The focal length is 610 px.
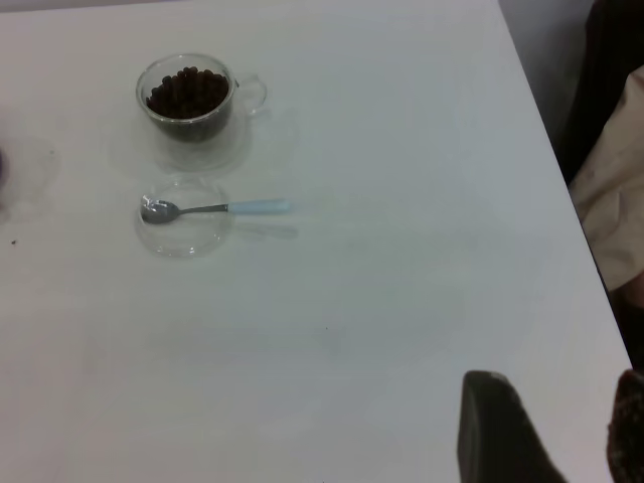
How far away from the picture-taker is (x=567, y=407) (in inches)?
18.49

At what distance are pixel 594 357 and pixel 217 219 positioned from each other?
33.9 cm

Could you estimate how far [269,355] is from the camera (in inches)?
19.45

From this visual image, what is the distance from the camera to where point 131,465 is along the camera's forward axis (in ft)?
1.481

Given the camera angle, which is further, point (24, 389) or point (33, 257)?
point (33, 257)

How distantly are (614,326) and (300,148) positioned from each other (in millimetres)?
323

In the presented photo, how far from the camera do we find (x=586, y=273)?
52.9cm

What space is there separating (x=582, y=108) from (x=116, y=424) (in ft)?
2.484

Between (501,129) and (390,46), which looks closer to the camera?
(501,129)

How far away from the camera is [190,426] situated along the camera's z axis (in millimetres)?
466

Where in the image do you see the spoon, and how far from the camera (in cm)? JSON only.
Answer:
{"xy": [216, 210], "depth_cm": 56.8}

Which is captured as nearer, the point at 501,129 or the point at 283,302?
the point at 283,302

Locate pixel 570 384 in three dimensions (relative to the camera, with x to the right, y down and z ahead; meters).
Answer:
(0.196, 0.107, 0.478)

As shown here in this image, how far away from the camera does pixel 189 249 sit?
0.547m

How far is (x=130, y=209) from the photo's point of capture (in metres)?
0.570

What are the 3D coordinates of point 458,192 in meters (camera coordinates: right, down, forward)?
(0.133, -0.052, 0.576)

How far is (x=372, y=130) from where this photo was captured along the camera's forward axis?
0.618 metres

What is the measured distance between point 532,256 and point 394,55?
277mm
